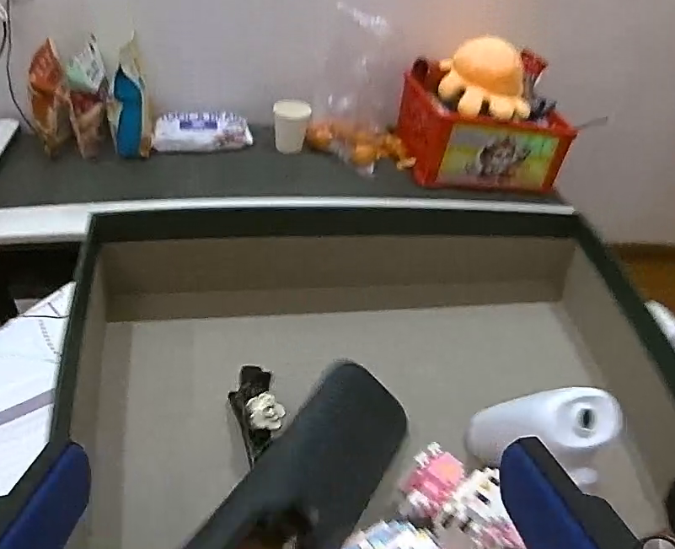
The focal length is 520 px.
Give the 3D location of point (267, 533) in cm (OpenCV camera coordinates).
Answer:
(-2.0, 7.8, 14.3)

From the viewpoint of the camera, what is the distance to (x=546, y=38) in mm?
1048

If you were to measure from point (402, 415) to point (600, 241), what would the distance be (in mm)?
160

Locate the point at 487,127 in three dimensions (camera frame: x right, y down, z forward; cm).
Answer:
(28.5, -27.5, 92.4)

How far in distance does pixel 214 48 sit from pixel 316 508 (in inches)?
38.38

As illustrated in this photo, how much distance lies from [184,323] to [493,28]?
103.4cm

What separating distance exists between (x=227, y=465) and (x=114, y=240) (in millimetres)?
119

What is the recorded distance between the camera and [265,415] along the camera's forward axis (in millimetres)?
218

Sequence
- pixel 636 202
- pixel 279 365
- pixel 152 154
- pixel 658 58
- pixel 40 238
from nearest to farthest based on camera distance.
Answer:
pixel 279 365
pixel 40 238
pixel 152 154
pixel 658 58
pixel 636 202

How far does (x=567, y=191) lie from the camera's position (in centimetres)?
138.7

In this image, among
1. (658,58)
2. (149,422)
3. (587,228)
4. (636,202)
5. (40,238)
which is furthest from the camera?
(636,202)

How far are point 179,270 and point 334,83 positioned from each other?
81.9cm

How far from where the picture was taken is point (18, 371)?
0.220 m

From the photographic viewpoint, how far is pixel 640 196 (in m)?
1.464

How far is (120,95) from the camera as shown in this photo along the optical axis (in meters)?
0.828

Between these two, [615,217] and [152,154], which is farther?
[615,217]

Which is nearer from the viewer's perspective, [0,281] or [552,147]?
[0,281]

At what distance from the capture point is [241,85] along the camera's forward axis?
101.1 centimetres

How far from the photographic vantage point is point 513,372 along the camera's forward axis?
268 mm

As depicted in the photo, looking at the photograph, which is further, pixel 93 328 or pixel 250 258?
pixel 250 258

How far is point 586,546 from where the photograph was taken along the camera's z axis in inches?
2.83

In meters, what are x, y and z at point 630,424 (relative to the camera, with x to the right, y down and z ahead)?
(0.161, 0.079, 0.241)

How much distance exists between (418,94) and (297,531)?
96.5cm
